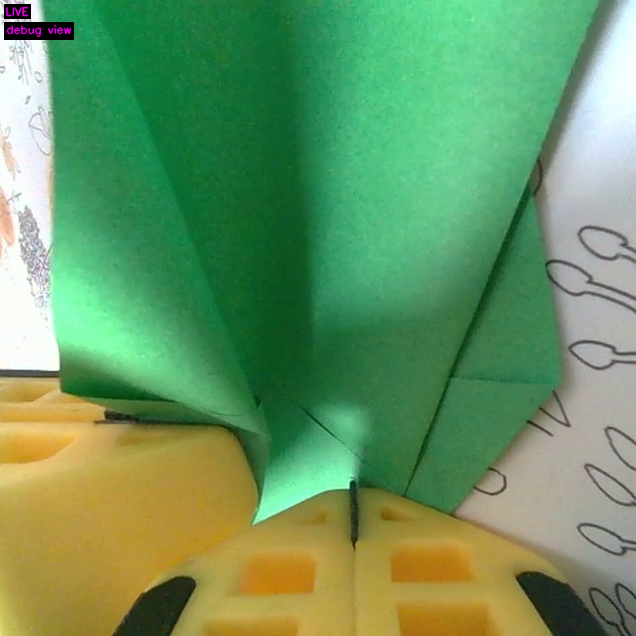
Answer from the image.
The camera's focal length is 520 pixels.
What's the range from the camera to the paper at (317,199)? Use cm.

Roughly 7.6 cm from the viewpoint.

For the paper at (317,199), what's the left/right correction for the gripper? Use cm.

Around 0.6 cm left.

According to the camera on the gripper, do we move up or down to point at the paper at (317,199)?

Nudge it up.

